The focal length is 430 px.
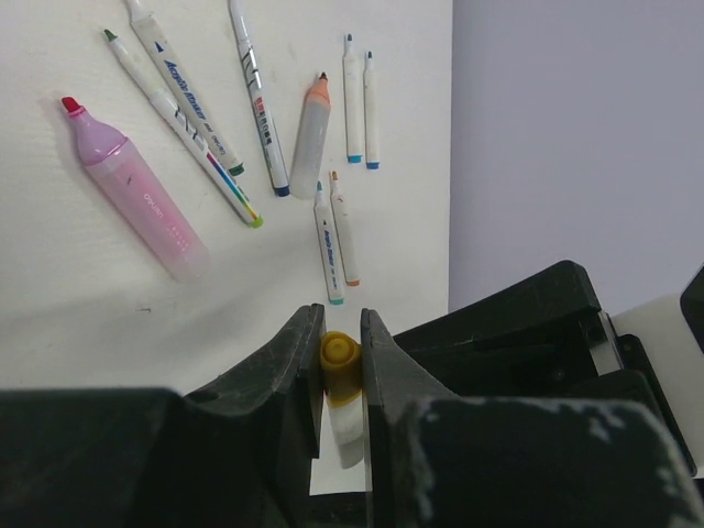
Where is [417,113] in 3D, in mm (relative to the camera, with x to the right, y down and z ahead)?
(79, -200, 557)

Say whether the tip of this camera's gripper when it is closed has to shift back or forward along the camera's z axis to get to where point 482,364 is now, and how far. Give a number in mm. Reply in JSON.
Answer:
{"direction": "forward", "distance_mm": 23}

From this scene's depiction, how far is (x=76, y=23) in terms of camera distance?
179 millimetres

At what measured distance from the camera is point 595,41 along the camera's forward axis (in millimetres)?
628

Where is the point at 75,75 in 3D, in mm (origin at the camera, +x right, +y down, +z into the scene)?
(-119, -82, 180)

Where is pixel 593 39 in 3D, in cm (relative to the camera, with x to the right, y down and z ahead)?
(34.9, -33.8, 62.8)

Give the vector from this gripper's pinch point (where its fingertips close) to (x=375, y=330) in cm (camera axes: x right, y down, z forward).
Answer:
(1.0, 0.1, -3.4)

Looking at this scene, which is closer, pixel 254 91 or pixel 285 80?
pixel 254 91

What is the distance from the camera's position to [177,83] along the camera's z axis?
21.8 cm

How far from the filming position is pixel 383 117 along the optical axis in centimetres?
46.1

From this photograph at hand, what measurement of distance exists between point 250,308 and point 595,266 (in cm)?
60.4

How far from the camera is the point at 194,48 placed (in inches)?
9.20

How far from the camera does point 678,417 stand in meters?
0.144

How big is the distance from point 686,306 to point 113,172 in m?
0.232

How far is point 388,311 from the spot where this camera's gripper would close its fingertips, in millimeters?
372

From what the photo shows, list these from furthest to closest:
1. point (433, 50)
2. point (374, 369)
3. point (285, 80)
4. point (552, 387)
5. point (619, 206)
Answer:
point (619, 206) > point (433, 50) > point (285, 80) > point (552, 387) > point (374, 369)

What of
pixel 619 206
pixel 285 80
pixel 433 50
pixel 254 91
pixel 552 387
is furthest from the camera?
pixel 619 206

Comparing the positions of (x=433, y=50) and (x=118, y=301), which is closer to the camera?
(x=118, y=301)

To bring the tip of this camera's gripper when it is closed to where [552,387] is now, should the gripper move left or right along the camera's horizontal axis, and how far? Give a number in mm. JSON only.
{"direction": "right", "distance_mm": 81}

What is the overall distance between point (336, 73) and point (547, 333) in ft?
0.965

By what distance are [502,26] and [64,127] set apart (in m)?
0.699

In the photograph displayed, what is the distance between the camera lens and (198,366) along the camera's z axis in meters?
0.254

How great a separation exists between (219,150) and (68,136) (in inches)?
3.15

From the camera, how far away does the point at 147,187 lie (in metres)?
0.199

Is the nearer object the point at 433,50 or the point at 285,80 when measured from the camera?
the point at 285,80

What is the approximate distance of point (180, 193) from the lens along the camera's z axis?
0.766 feet

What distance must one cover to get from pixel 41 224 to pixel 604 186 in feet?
2.338
